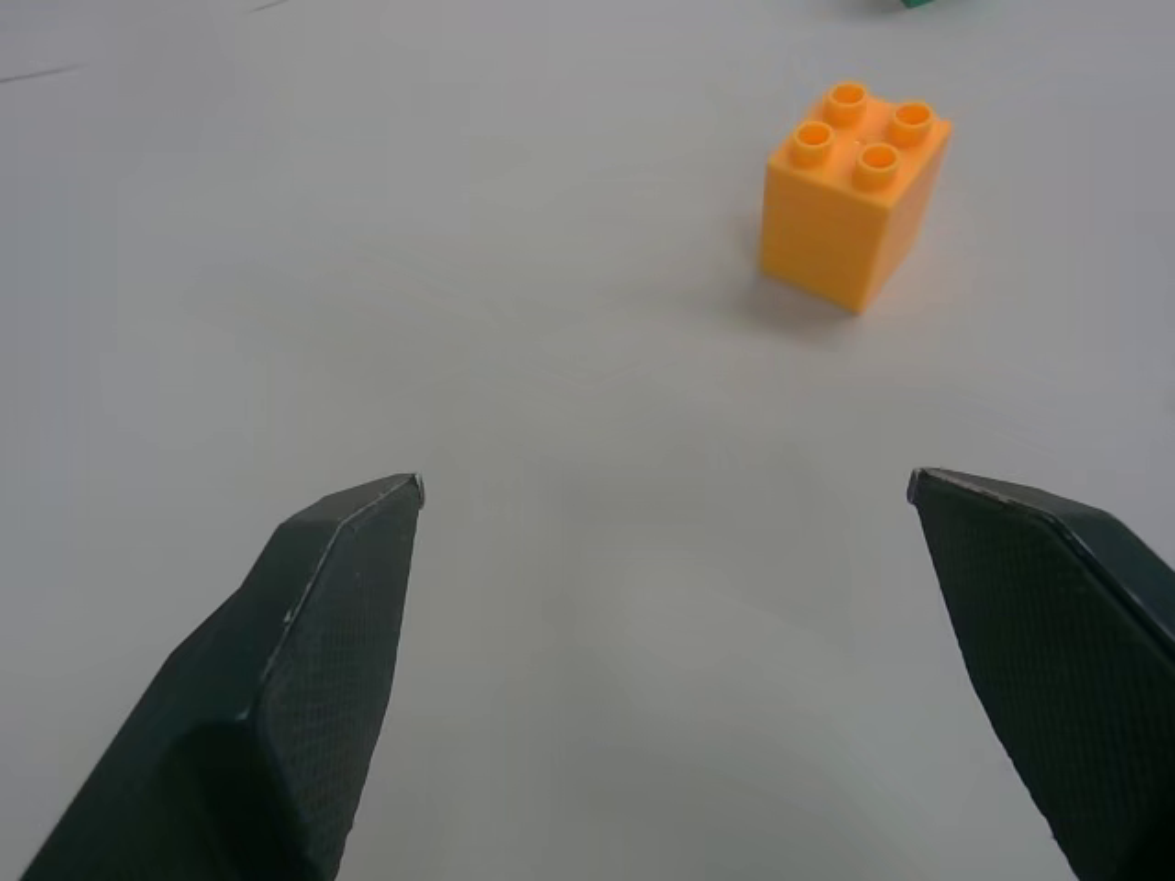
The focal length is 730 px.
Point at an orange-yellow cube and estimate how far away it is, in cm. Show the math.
Pixel: (856, 195)
Opposite edges: (810, 293), (875, 100)
Span in pixels = √((875 - 810)² + (293 - 100)²) = 204 px
Physical span ≈ 4.7 cm
Distance = focal length × physical span / span in pixels = 730 × 4.7 / 204 = 16.8 cm
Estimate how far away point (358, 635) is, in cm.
7.4
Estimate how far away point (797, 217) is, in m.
0.174
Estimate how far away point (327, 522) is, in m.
0.073
